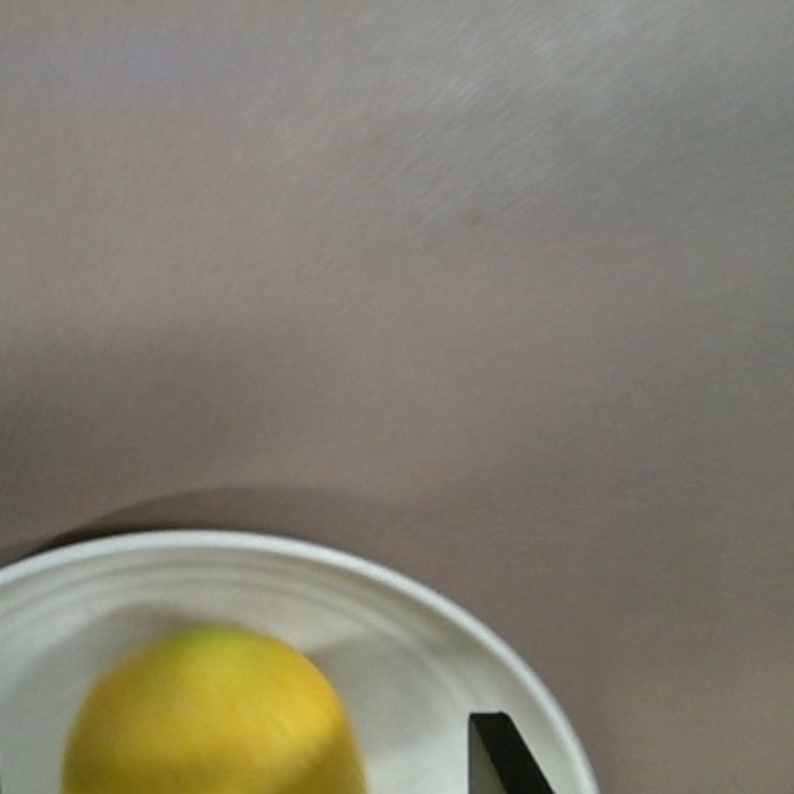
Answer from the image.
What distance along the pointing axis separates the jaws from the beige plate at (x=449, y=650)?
Around 0.021 metres
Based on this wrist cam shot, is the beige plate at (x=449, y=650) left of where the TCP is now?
Nope
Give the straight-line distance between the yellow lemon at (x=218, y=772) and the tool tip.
Around 0.011 metres
